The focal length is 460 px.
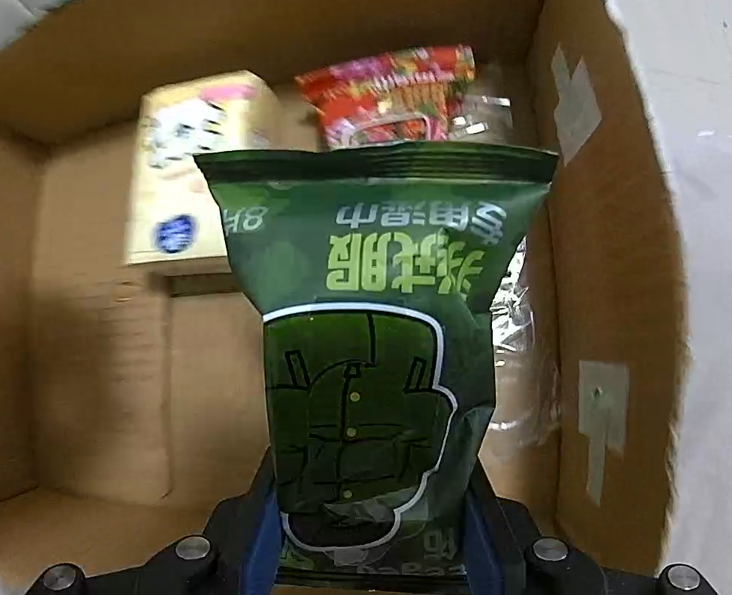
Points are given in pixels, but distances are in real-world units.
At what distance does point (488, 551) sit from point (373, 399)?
36mm

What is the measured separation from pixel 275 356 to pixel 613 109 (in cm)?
13.1

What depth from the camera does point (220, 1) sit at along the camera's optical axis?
0.556 feet

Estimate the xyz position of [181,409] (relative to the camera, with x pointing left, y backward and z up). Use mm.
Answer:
(99, -229, -58)

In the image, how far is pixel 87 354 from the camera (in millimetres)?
240

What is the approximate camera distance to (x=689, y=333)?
0.10 m

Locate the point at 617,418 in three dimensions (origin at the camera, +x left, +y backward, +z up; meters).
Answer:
(-0.086, -0.137, -0.040)

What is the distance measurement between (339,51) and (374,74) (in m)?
0.03

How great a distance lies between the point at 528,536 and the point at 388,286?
5.4 centimetres

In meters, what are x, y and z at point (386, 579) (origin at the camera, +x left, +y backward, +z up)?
(-0.005, -0.092, -0.064)

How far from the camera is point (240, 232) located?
0.291 ft

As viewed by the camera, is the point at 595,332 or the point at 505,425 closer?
the point at 595,332

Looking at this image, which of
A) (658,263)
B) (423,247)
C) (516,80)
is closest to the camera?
(423,247)

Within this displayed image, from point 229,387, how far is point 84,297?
11.4 cm

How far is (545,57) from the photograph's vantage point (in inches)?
7.24

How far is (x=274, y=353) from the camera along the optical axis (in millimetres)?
85

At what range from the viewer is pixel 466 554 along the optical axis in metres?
0.09

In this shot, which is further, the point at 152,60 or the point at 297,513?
the point at 152,60

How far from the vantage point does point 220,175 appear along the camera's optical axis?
0.305 ft

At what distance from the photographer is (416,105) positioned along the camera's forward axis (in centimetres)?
19.2

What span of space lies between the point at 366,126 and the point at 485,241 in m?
0.13

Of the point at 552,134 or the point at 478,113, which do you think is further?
the point at 478,113

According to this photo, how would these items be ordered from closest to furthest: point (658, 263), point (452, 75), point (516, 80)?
point (658, 263) → point (452, 75) → point (516, 80)
